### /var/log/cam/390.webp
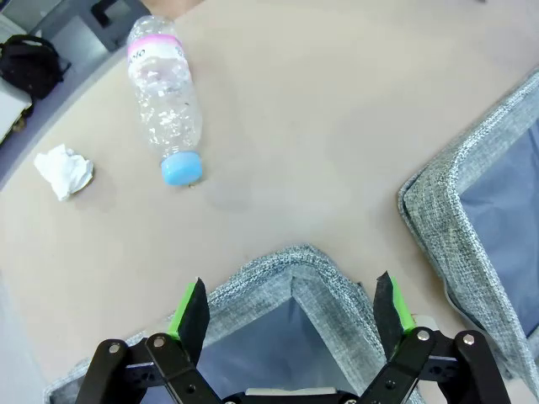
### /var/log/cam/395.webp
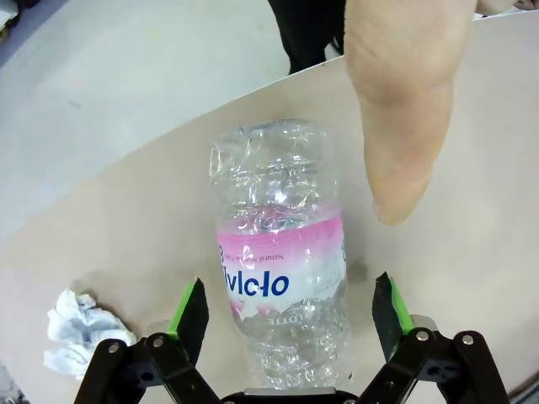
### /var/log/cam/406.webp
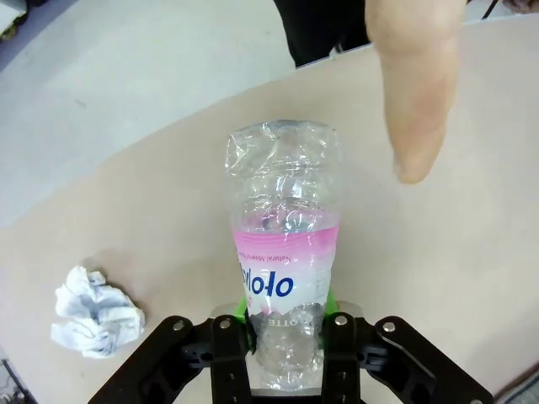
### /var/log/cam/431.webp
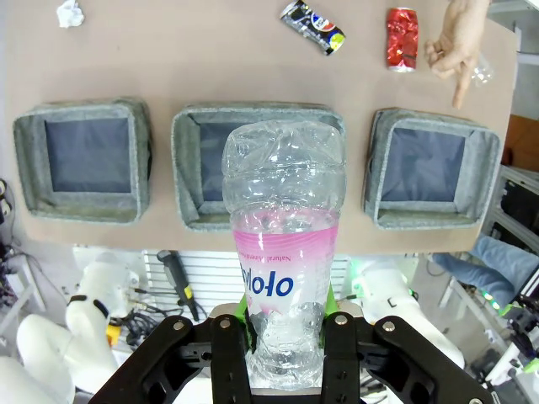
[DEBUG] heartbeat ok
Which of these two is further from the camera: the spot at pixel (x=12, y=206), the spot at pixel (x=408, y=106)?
spot at pixel (x=12, y=206)
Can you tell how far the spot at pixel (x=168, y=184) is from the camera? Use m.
0.588
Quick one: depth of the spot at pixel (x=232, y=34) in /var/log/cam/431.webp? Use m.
0.480
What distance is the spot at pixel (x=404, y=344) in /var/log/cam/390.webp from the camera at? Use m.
0.088
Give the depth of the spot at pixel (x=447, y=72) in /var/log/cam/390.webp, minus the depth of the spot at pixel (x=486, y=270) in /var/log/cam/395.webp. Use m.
0.084
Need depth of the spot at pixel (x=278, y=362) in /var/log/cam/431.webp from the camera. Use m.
0.113
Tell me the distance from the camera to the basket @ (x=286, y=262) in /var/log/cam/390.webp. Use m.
0.165
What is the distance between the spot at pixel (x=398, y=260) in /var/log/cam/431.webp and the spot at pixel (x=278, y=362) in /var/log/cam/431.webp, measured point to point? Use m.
0.850
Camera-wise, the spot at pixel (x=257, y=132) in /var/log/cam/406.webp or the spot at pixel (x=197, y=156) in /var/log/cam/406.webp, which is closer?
spot at pixel (x=257, y=132) in /var/log/cam/406.webp
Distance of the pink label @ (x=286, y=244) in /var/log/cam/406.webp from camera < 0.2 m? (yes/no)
Yes.
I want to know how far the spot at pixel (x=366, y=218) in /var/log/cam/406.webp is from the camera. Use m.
0.162
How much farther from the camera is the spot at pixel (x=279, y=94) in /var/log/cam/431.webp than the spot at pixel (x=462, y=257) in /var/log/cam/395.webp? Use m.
0.383
